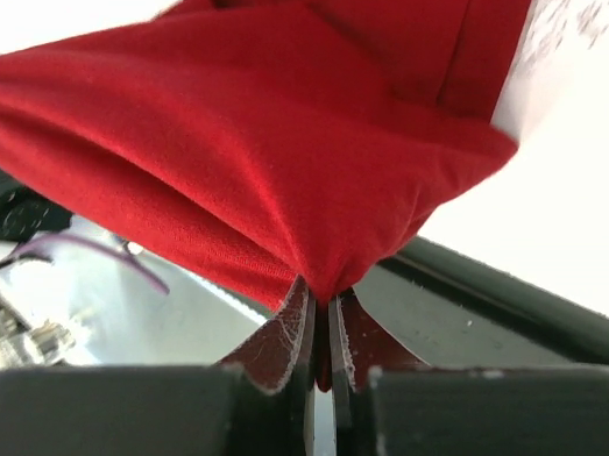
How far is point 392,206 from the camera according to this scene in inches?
6.23

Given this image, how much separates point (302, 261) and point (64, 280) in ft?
2.50

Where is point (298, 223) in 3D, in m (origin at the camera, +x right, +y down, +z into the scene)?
(-0.002, -0.001, 0.140)

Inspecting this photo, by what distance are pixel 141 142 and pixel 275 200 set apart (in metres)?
0.07

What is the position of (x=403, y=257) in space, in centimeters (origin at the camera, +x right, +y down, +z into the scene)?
(6.8, 2.0, 30.7)

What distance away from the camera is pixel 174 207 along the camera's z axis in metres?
0.17

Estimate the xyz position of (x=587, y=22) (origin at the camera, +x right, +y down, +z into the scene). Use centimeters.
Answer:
(12.5, -9.1, 19.0)

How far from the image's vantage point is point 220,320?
0.49m

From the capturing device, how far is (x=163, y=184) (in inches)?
7.13

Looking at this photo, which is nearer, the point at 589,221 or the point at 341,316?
the point at 341,316

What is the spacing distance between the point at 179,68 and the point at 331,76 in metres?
0.08

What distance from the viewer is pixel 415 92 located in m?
0.25

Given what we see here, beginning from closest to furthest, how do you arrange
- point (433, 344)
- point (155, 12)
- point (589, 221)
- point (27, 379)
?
point (27, 379) → point (589, 221) → point (433, 344) → point (155, 12)

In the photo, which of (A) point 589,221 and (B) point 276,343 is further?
(A) point 589,221

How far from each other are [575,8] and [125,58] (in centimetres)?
20.4

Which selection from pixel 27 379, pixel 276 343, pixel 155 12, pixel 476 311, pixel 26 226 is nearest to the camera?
pixel 27 379

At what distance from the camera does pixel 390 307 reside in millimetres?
327

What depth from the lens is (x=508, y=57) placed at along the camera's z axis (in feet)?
0.70

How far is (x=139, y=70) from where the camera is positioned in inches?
7.93

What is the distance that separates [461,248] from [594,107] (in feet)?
0.35

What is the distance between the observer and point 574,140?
211mm

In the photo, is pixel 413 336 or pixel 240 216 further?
pixel 413 336

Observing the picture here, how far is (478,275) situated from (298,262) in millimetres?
181
